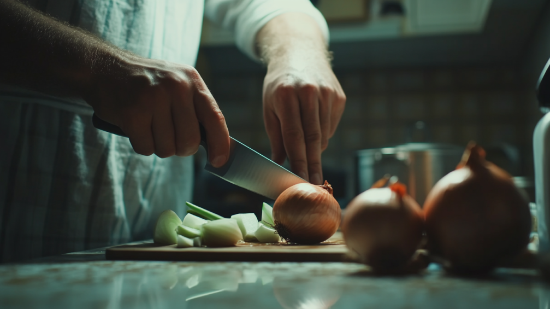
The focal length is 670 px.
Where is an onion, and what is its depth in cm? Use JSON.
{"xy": [475, 215], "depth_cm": 55.3}
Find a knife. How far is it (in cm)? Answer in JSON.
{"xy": [237, 164], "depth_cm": 84.5}
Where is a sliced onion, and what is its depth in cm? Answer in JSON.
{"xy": [220, 233], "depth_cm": 71.9}
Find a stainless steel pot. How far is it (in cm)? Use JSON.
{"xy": [408, 165], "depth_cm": 134.3}
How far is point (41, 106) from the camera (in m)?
0.827
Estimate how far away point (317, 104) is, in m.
0.924
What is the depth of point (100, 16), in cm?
87.7
